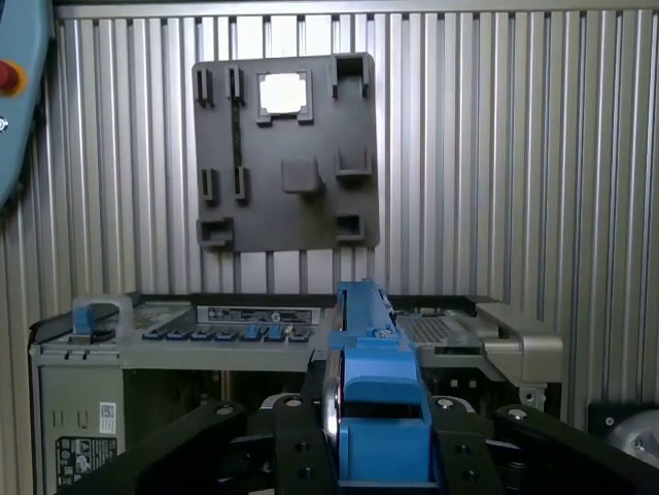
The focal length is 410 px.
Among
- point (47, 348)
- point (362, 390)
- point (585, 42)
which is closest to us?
point (362, 390)

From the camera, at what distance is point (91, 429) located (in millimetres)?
324

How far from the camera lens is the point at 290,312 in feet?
1.490

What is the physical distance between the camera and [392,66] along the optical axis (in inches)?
18.10

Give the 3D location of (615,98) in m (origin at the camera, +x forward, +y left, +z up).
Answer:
(0.457, -0.325, 0.175)

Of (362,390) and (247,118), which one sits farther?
(247,118)

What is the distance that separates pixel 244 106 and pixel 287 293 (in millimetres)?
216

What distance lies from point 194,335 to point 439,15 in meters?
0.428

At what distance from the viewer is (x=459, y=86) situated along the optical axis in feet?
1.508

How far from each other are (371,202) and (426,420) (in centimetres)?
37.6

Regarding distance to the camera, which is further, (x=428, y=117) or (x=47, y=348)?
(x=428, y=117)

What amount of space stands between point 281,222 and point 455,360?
0.241m

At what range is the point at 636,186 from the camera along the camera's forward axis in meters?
0.460

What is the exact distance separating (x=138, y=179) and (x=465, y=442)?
47.5cm

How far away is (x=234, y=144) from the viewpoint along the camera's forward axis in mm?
451

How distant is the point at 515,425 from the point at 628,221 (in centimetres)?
47.4

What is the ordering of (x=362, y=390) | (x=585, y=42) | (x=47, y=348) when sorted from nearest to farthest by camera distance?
(x=362, y=390)
(x=47, y=348)
(x=585, y=42)

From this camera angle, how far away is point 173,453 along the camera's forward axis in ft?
0.281

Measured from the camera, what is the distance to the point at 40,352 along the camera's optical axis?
0.316 m

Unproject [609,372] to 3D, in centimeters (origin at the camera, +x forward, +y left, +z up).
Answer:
(48.2, -33.5, -14.3)

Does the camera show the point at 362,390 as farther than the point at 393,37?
No

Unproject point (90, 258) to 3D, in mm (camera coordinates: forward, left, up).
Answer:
(476, 281, -6)

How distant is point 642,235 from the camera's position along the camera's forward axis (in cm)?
46.3
